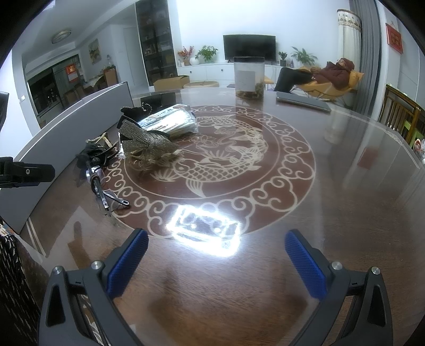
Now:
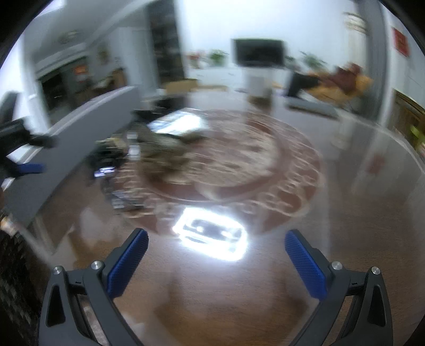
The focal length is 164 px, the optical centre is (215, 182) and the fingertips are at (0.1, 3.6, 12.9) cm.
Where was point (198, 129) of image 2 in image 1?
[188, 125]
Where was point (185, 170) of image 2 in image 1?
[175, 167]
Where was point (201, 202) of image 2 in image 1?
[191, 200]
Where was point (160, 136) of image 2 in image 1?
[150, 133]
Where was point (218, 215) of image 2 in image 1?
[209, 213]
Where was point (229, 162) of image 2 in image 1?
[219, 158]
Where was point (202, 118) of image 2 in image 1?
[191, 114]
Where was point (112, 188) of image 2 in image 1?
[102, 187]
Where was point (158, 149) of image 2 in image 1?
[148, 146]
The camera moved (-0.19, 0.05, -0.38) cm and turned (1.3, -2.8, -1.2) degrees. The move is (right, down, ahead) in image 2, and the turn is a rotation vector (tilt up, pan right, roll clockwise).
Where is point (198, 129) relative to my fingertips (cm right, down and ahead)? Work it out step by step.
Same point in image 1: (188, 125)
Lens distortion: small
With the camera's turn undone = (188, 125) rotated by (-1.3, 2.8, 1.2) degrees = (197, 129)
Shift in x = 197 - 198 = -1 px, too small to triangulate
Depth ≈ 27.9 cm
Right of the camera ≈ -2.9 cm
Down from the camera ≈ -9.4 cm
From the fingertips = (right, down, depth) - fingertips = (-2.9, -9.4, 27.9) - (0.1, 3.6, 12.9) = (-3.0, -13.0, 15.0) cm
Is that point where the fingertips would close? no
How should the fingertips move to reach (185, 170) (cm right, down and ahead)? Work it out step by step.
Same point in image 1: (175, 167)
Lens distortion: small
With the camera's turn undone = (175, 167) rotated by (-1.3, 2.8, 1.2) degrees = (184, 170)
Shift in x = 184 - 185 = -1 px, too small to triangulate
Depth ≈ 23.1 cm
Right of the camera = (x - centre x) · depth / focal length = (185 - 215) · 23.1 / 164 = -4.2 cm
Down from the camera = (y - centre y) · depth / focal length = (170 - 182) · 23.1 / 164 = -1.7 cm
From the fingertips = (right, down, depth) - fingertips = (-4.2, -1.7, 23.1) - (0.1, 3.6, 12.9) = (-4.3, -5.3, 10.2) cm
Is that point where the fingertips would close? no
